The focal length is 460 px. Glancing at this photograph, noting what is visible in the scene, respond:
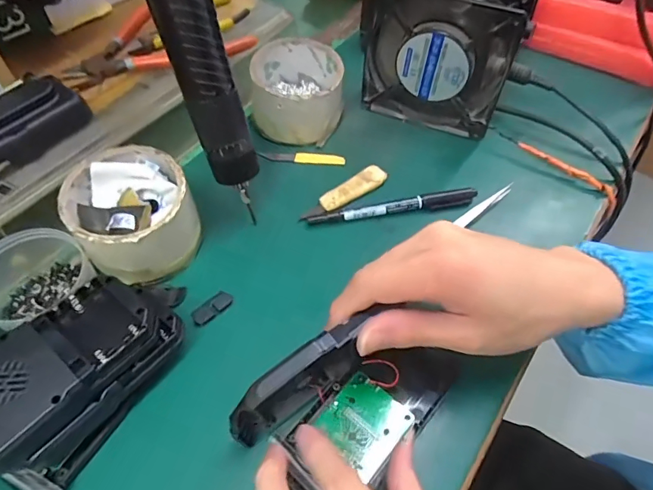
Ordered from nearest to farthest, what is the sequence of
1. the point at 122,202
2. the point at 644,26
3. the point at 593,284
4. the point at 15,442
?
the point at 15,442
the point at 593,284
the point at 122,202
the point at 644,26

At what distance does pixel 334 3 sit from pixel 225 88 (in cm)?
35.6

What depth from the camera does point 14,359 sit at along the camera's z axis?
23.5cm

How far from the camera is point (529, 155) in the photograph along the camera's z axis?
1.344 ft

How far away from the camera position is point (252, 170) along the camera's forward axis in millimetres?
322

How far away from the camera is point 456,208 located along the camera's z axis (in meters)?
0.373

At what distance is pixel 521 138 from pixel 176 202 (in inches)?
12.38

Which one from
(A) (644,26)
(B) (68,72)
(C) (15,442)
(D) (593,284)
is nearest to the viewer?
(C) (15,442)

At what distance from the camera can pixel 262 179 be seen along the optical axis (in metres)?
0.387

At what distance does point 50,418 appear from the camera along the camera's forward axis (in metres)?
0.224

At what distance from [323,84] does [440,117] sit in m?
0.116

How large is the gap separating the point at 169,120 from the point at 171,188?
0.104 meters

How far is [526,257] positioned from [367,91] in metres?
0.241

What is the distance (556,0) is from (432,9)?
0.202 metres

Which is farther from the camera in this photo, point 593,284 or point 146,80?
point 146,80

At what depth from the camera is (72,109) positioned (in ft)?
1.085

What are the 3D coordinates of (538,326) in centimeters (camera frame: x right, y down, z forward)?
(11.3, 4.3, 24.4)

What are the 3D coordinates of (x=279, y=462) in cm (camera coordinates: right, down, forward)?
(-2.4, 10.8, 22.8)

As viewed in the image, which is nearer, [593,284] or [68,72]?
[593,284]

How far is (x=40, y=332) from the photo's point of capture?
24.5cm

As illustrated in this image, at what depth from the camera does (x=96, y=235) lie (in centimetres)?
28.2

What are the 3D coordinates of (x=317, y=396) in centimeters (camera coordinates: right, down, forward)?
(-0.6, 9.2, 27.7)
